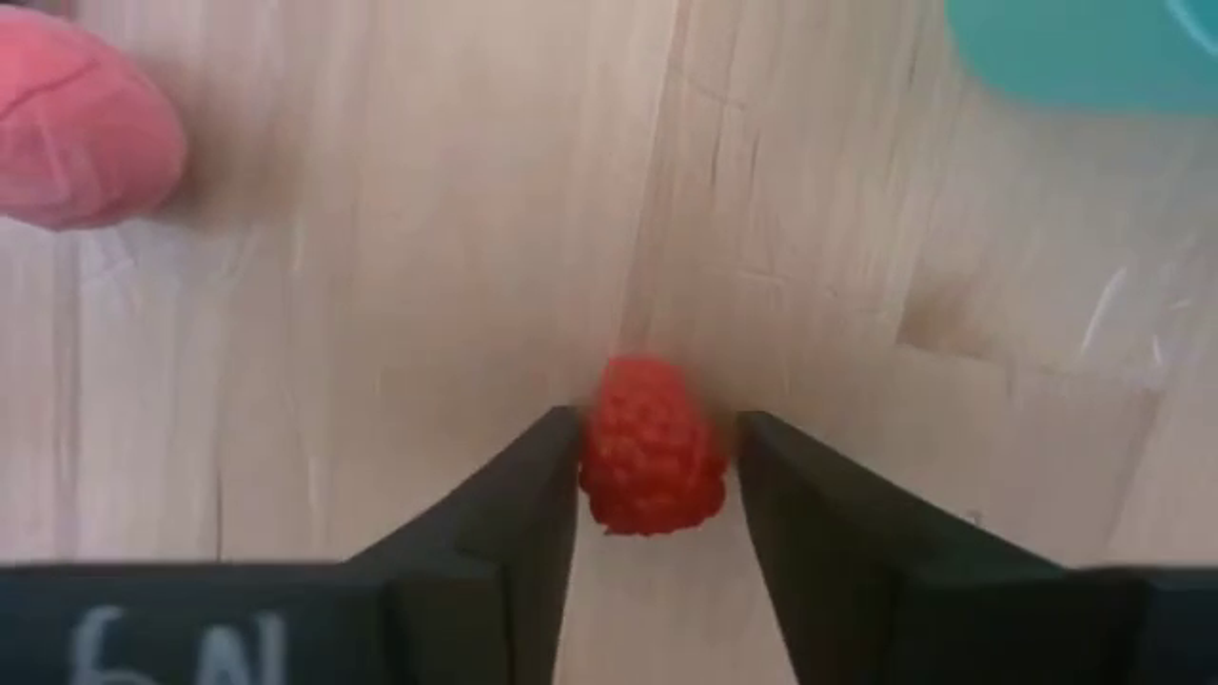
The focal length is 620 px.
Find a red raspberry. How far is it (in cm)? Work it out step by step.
Position in the image: (653, 463)
Edge pixels: (644, 536), (669, 363)
Size in pixels = √((669 - 644)² + (536 - 363)²) = 175 px
Physical size ≈ 2.7 cm
Depth = focal length · physical size / size in pixels = 620 · 2.7 / 175 = 9.6 cm
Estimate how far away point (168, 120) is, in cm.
8.4
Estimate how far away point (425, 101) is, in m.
0.095
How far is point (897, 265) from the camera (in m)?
0.097
